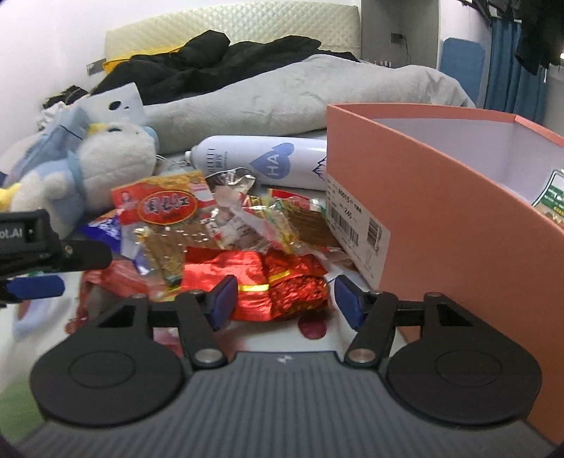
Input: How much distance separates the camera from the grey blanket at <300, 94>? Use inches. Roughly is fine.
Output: Around 18 in.
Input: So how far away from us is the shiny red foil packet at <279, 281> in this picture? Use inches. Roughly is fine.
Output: The shiny red foil packet at <279, 281> sits about 7 in away.
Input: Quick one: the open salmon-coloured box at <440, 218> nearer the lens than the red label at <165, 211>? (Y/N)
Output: Y
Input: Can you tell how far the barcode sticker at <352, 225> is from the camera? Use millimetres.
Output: It's roughly 196 mm from the lens.
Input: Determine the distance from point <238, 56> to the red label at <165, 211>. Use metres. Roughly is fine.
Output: Around 0.59 m, point to point.
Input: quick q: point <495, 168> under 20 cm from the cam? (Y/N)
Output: N
